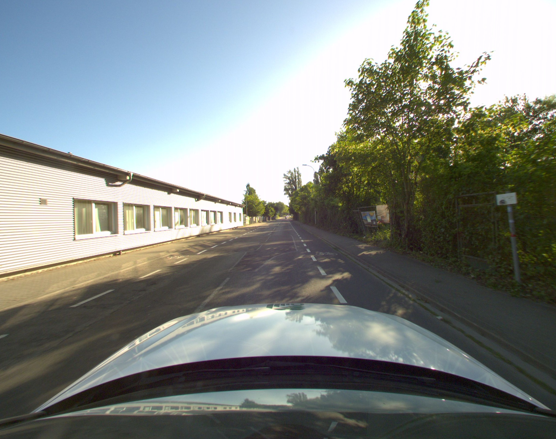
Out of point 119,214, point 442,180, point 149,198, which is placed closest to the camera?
point 442,180

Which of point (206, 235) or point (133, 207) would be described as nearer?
point (133, 207)

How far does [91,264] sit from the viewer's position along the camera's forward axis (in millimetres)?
8781

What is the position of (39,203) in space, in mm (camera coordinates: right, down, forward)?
(-7372, -493, 7245)

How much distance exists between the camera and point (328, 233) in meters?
20.5

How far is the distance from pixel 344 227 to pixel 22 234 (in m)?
16.1

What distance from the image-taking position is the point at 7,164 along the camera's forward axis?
641cm

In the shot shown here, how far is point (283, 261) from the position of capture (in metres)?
8.09

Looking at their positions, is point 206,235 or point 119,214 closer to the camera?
point 119,214

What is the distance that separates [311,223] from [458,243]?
107 ft

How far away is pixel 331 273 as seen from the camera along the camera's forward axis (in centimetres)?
641

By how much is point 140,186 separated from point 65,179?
4087mm

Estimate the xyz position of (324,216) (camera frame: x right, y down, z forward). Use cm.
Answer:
(501, -36, 2493)

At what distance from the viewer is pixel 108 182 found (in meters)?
10.0

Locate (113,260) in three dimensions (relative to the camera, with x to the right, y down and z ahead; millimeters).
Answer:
(-6721, 1656, 9540)

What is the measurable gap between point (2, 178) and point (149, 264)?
4526 millimetres

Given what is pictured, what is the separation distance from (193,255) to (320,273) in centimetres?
643

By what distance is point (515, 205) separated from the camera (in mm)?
4553

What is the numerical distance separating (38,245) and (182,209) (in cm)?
1081

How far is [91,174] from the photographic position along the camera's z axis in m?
9.19

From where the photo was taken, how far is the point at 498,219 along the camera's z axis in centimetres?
465

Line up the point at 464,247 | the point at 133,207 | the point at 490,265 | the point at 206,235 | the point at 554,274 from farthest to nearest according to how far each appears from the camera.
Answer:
the point at 206,235
the point at 133,207
the point at 464,247
the point at 490,265
the point at 554,274

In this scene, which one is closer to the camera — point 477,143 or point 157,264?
point 477,143
